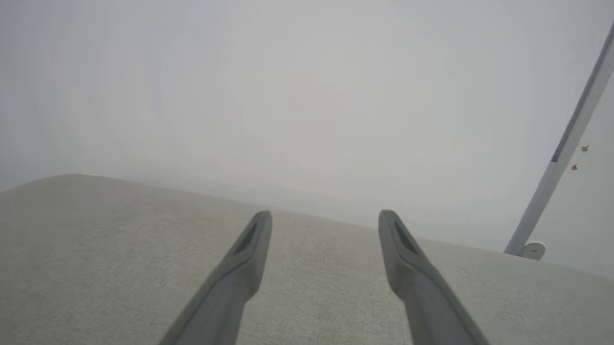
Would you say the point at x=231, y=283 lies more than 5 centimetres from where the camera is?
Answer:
yep
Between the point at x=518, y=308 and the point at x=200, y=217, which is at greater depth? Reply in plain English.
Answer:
The point at x=200, y=217 sits farther back.
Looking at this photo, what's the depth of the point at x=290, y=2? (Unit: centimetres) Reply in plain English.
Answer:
The depth is 43.0 centimetres.
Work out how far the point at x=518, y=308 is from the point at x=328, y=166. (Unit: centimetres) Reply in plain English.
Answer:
Approximately 35.8 centimetres.
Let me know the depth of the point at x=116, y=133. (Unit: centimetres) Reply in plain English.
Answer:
The point at x=116, y=133 sits about 63.7 centimetres away.
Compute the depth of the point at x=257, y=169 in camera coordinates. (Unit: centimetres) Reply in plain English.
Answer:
Estimated at 57.4 centimetres.
